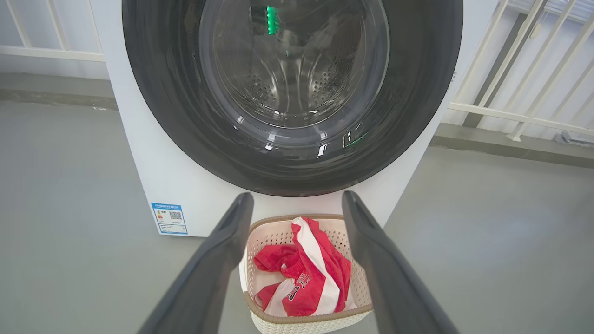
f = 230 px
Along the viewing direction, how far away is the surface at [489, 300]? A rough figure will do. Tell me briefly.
I'd say 580 mm.

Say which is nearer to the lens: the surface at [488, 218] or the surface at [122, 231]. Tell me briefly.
It looks like the surface at [122, 231] is nearer.

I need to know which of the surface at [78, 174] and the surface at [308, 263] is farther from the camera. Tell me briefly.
The surface at [78, 174] is deeper.

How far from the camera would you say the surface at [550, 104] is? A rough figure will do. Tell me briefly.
Around 1340 mm.

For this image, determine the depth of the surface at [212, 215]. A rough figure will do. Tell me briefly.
It's about 559 mm away.

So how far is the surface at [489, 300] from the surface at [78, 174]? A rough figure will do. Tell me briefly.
The distance is about 1373 mm.

